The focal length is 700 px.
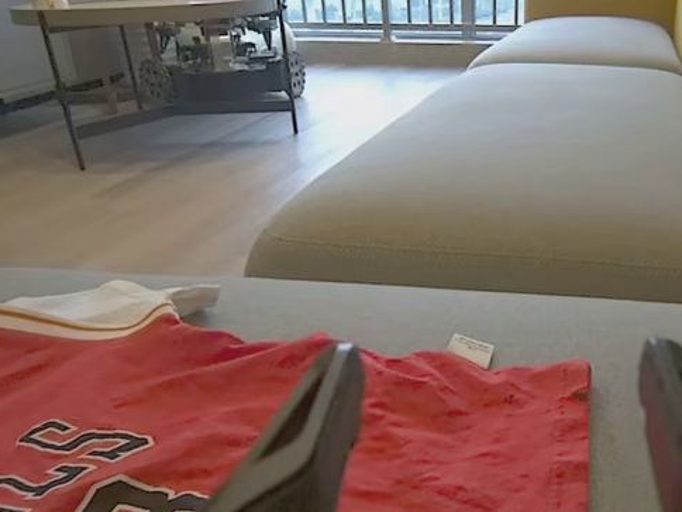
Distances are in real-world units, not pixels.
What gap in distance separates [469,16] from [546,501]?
13.361ft

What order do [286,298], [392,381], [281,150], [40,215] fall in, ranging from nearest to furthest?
[392,381], [286,298], [40,215], [281,150]

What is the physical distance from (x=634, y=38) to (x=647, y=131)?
46.78 inches

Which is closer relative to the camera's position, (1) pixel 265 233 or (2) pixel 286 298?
(2) pixel 286 298

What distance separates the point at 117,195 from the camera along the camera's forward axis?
209.3 cm

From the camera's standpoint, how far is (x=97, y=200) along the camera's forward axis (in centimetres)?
205.6

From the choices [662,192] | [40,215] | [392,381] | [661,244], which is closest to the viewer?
[392,381]

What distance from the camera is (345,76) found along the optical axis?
3732 millimetres

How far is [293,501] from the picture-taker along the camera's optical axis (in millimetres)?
81

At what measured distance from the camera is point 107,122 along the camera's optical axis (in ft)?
8.143

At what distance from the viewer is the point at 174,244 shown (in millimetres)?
1711

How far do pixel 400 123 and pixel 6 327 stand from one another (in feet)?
2.481

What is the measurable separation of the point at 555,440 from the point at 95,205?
1885 mm

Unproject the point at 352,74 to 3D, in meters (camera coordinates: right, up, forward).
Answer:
(0.075, 0.957, 3.809)

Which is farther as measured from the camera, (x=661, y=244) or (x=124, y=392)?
(x=661, y=244)

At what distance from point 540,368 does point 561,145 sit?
0.616 metres

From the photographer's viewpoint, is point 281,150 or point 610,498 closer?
point 610,498

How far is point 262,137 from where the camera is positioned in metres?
2.635

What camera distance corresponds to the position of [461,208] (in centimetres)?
73.1

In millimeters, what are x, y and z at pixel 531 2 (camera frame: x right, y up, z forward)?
(790, 1061, 2868)

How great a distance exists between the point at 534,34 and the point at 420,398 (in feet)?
6.874

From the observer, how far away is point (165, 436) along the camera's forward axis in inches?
14.24

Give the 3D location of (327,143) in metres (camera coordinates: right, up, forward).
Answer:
(-0.038, 0.389, 2.509)
